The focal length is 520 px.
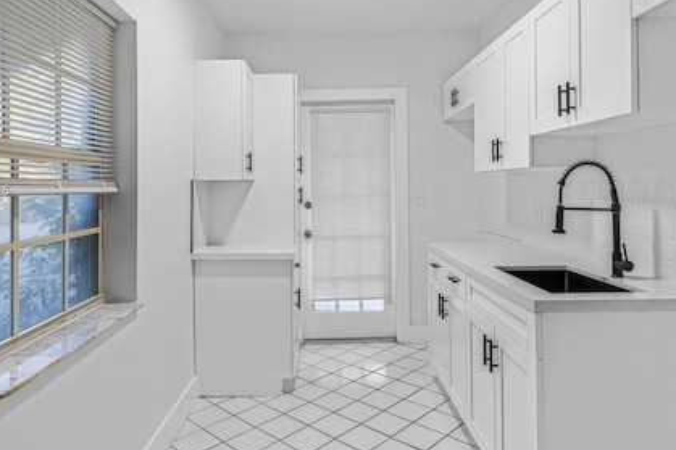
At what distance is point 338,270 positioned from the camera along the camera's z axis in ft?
14.3

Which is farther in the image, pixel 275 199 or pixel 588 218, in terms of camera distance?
pixel 275 199

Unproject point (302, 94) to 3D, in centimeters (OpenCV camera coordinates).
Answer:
(-29, -104, 405)

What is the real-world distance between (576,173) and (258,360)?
6.82 ft

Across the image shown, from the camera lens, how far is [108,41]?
6.96 ft

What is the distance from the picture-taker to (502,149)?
282 centimetres

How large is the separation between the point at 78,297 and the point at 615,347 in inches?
76.8

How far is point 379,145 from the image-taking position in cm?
427

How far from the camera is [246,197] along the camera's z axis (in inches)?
143

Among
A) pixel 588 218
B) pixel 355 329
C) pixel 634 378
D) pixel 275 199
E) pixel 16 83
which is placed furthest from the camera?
pixel 355 329

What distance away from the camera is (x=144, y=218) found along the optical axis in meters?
2.28

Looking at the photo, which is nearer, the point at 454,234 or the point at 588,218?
the point at 588,218

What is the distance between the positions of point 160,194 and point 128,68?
62cm

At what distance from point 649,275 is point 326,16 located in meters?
2.64

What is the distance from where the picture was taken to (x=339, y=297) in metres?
4.36

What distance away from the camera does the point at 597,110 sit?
6.22ft

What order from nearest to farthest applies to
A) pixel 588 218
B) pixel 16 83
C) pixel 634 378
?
pixel 16 83, pixel 634 378, pixel 588 218

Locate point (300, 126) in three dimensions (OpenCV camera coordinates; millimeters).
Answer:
(-304, -797, 4136)

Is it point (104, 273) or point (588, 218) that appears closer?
point (104, 273)

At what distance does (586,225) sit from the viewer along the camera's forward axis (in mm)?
2662

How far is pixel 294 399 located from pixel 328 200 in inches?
67.1

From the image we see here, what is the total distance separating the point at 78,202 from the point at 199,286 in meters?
1.22

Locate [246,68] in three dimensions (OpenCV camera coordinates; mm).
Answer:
(-594, -1008, 3264)
